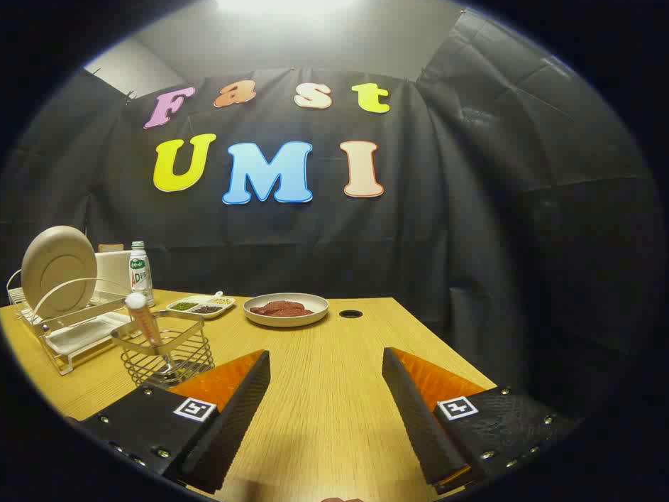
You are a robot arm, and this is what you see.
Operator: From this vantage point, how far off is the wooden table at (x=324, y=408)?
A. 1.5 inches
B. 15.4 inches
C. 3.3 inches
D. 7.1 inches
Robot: D
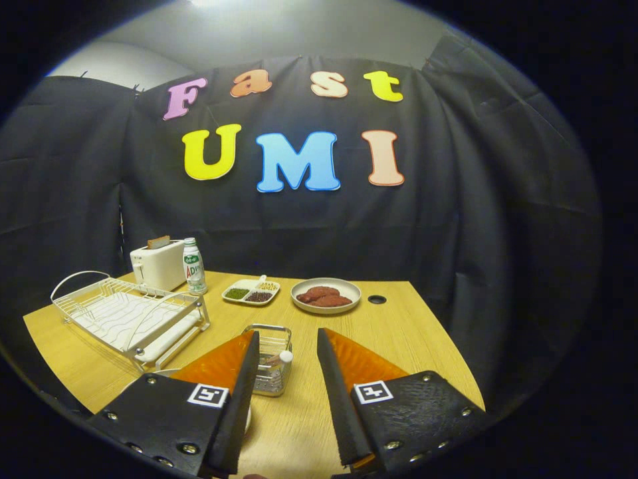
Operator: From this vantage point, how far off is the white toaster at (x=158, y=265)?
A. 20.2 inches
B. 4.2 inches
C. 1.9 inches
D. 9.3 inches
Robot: A
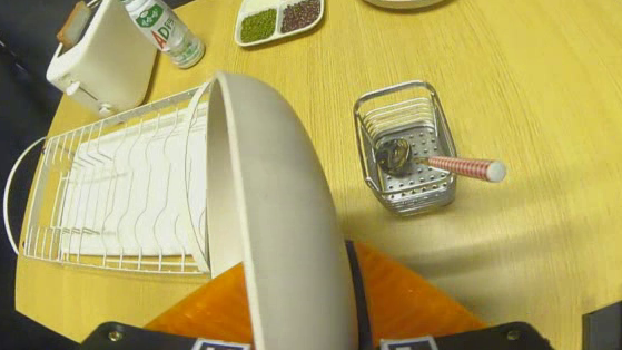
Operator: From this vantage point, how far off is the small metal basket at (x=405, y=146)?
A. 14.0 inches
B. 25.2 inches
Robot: A
